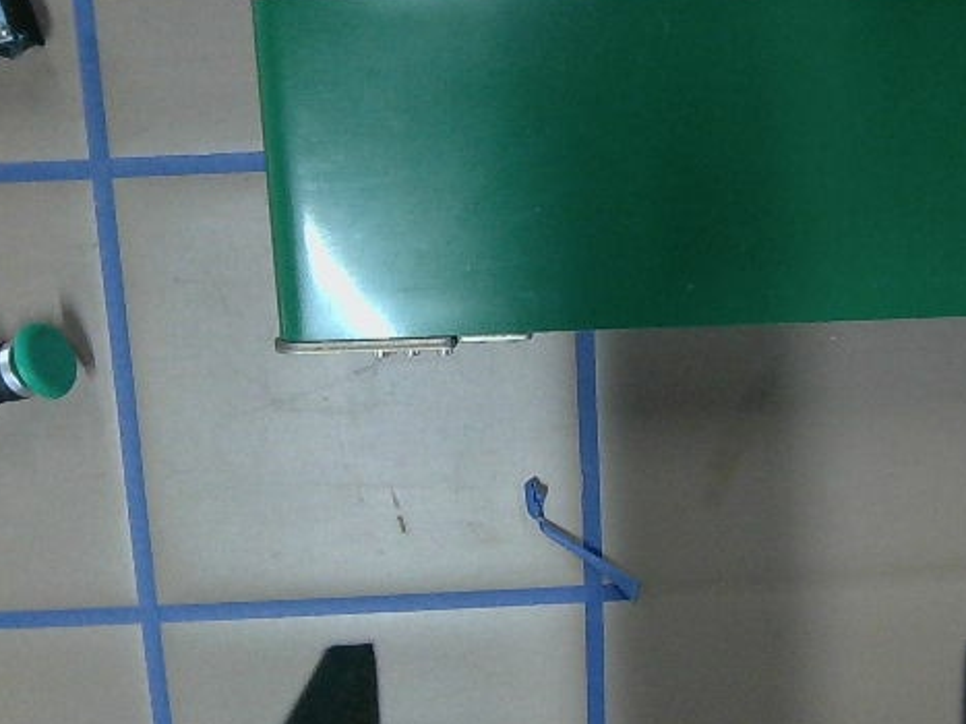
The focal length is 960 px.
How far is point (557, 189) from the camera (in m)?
0.416
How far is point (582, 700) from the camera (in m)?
0.532
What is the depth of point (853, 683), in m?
0.537
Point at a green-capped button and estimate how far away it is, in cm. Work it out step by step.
Location: (42, 354)
Edge pixels: (17, 334), (71, 388)
Size in pixels = sqrt((71 - 17)**2 + (388 - 334)**2) = 76 px
Actual size ~ 3.6 cm
Distance from the camera = focal length * actual size / size in pixels = 960 * 3.6 / 76 = 45.5 cm
